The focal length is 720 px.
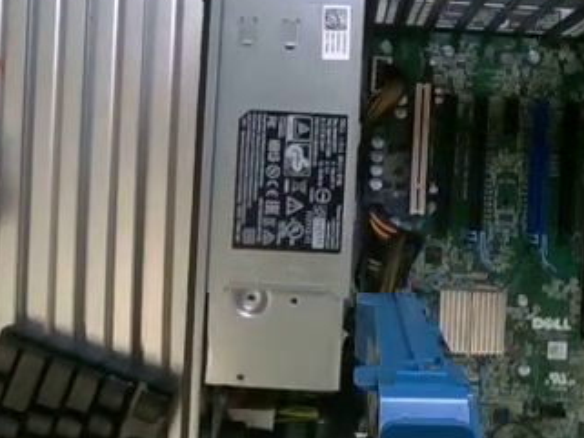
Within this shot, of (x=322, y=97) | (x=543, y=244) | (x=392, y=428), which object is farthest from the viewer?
(x=543, y=244)

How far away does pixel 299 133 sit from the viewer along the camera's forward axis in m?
0.331

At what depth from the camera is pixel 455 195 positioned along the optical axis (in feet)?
1.544

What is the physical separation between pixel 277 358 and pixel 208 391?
0.132ft

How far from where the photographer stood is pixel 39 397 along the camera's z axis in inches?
18.91

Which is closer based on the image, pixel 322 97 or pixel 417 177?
pixel 322 97

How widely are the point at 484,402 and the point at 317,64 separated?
271mm

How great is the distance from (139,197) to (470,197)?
225mm

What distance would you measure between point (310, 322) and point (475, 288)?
0.570 feet

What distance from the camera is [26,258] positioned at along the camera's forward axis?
51.3cm

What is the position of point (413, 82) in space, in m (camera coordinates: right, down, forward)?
(0.082, -0.091, 0.469)

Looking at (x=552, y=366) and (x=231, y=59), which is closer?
(x=231, y=59)

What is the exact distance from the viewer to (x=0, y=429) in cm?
48.4

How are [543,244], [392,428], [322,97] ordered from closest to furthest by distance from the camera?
[392,428] < [322,97] < [543,244]

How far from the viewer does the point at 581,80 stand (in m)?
0.463

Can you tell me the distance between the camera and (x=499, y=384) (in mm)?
474

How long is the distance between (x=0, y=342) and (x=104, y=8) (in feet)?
0.764

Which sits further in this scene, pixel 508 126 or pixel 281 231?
pixel 508 126

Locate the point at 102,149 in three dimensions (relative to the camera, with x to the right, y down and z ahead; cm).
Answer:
(-12.8, -4.8, 50.3)

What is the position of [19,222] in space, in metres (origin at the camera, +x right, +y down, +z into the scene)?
(-0.185, 0.002, 0.511)

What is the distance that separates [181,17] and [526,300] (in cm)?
30.4

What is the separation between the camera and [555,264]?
0.469 meters

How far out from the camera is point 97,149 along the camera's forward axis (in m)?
0.504
